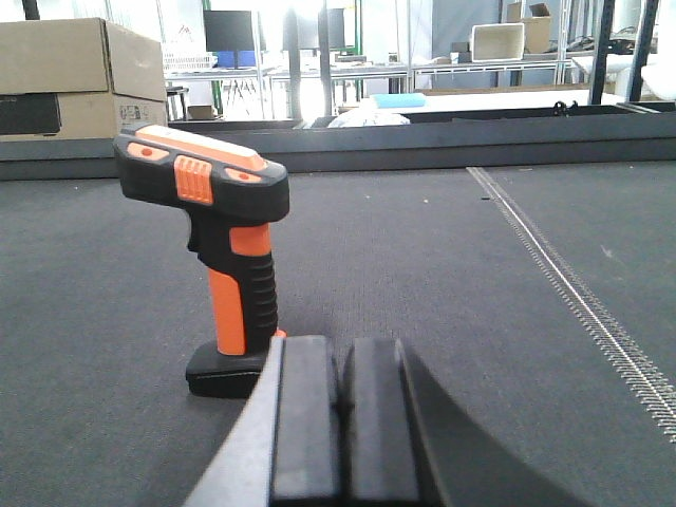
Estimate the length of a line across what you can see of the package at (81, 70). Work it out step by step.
Real size ≈ 21.3 cm
Opposite edges: (80, 19), (83, 138)
Size in pixels = sqrt((83 - 80)^2 + (138 - 19)^2) = 119 px
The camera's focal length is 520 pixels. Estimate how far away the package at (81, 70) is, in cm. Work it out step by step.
Depth = focal length * real size / size in pixels = 520 * 21.3 / 119 = 93.1 cm
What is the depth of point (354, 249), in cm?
61.4
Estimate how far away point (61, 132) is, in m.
1.015
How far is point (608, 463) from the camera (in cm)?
29.4
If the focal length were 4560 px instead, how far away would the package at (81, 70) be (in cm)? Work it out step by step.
Depth = focal length * real size / size in pixels = 4560 * 21.3 / 119 = 816.2 cm
